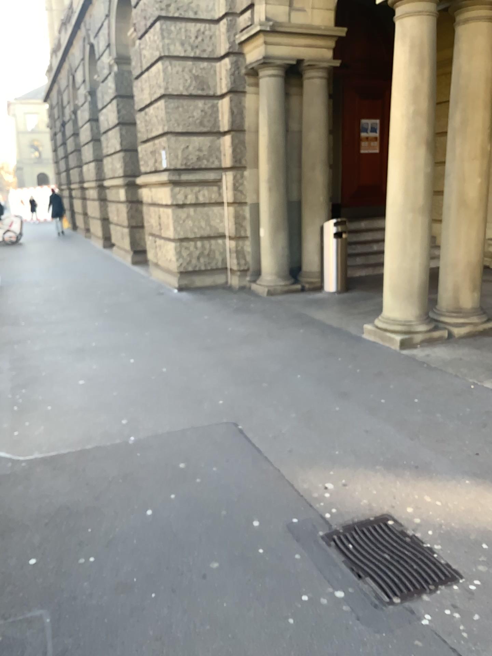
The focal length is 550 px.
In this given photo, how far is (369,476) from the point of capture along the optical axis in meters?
3.08

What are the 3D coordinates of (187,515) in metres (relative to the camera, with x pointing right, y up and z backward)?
(-0.29, -0.97, -2.75)

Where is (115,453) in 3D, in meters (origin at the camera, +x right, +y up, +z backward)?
(-0.79, -0.81, -3.37)

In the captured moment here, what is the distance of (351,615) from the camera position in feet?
6.95

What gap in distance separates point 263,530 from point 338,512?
41 cm

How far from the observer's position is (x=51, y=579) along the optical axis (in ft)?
7.52

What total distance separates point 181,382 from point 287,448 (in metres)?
1.41

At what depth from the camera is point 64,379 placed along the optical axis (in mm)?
4605

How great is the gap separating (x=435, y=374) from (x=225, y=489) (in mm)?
2284

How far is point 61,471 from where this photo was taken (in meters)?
3.16

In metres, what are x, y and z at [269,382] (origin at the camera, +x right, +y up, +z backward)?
(0.20, -0.50, -4.52)

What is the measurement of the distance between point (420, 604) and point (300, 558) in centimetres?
53

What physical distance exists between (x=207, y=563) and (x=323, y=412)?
172 cm

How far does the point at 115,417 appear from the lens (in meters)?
3.89

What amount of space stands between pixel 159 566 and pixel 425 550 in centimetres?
119

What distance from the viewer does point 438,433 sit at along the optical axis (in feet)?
11.5

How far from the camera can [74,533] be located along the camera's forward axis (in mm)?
2598

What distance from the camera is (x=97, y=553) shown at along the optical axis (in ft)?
8.05
